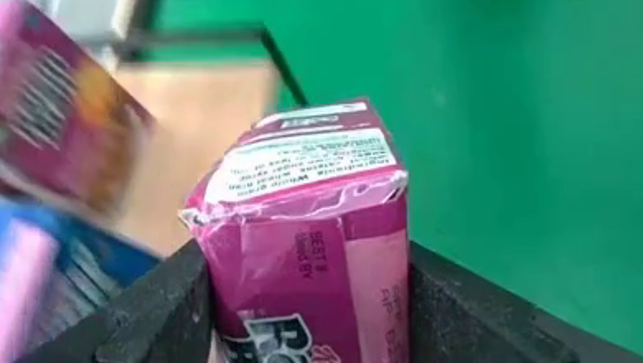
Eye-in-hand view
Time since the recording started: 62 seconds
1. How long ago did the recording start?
The recording started 62 seconds ago.
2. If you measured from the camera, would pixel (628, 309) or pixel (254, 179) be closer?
Closer: pixel (254, 179)
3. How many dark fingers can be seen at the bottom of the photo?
Two fingers
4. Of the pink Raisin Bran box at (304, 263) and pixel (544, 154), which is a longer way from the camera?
Pixel (544, 154) is further.
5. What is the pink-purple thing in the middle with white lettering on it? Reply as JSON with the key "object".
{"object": "cereal box"}
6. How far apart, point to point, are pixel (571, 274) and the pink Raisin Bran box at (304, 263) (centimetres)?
Straight line: 34.8 centimeters.
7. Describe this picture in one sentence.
A dark gripper holds a small pink-purple cereal box with printed ingredients, with other blurry colourful boxes at the left and a green surface behind.
